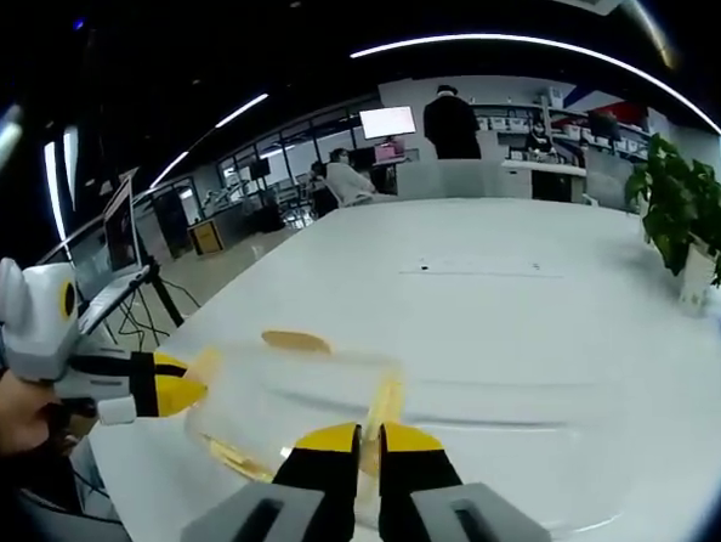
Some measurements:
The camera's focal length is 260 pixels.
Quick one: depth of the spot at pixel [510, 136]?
119.0 in
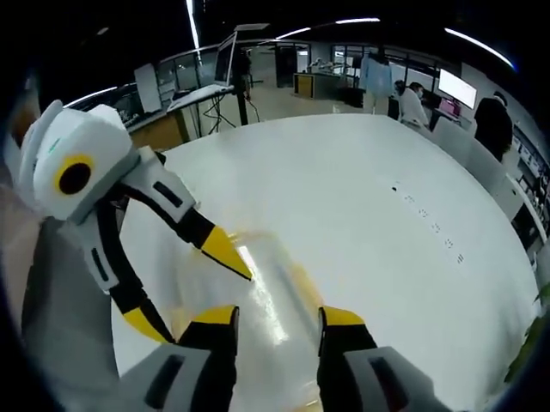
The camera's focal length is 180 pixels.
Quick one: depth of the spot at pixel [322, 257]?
9.1 in
